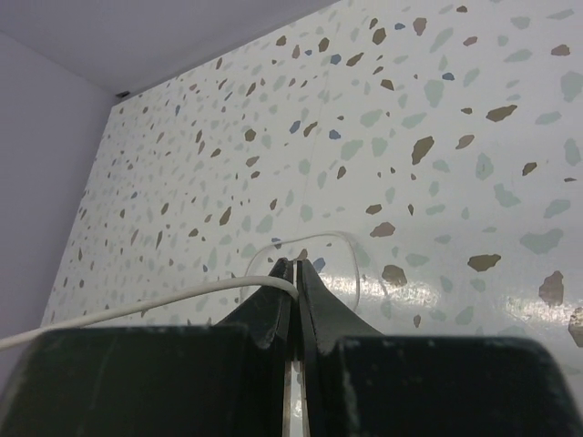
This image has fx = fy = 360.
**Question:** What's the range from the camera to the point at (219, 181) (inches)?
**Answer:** 17.3in.

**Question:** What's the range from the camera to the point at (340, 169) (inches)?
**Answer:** 12.9in.

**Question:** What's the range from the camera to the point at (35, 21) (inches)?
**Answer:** 22.9in.

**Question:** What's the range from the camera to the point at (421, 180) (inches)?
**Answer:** 10.9in.

